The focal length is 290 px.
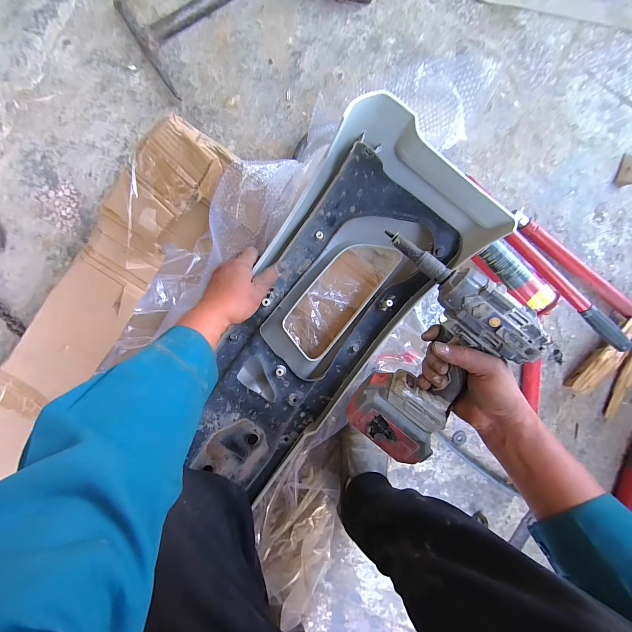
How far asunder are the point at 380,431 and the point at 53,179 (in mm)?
711

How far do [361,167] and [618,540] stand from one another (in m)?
0.507

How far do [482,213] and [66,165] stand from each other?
713 millimetres

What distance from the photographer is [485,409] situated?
347mm

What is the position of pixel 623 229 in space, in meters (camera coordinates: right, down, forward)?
(0.681, -0.191, 0.643)

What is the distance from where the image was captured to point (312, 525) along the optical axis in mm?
552

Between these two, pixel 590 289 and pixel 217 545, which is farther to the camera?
pixel 590 289

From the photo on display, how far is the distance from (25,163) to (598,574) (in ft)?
3.208

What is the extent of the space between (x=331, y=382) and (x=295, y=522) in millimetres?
295

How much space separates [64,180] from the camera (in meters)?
0.530

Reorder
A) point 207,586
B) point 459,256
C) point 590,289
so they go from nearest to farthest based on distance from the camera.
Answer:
point 207,586 → point 459,256 → point 590,289

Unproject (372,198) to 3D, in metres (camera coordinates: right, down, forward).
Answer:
(0.088, -0.185, 0.455)

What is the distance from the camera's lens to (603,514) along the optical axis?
11.24 inches

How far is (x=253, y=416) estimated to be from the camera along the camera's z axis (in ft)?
1.665

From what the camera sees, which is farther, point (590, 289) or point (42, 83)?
point (590, 289)

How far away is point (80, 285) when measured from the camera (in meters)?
0.420

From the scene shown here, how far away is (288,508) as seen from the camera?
1.880ft

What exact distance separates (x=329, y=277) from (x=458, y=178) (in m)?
0.256

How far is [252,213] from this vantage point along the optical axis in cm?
48.8

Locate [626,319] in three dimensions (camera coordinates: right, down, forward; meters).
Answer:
(0.659, 0.006, 0.615)

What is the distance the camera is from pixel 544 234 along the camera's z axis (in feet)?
1.923

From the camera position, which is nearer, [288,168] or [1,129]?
[288,168]

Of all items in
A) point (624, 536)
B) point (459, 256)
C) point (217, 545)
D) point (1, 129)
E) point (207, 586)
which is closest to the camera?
point (624, 536)
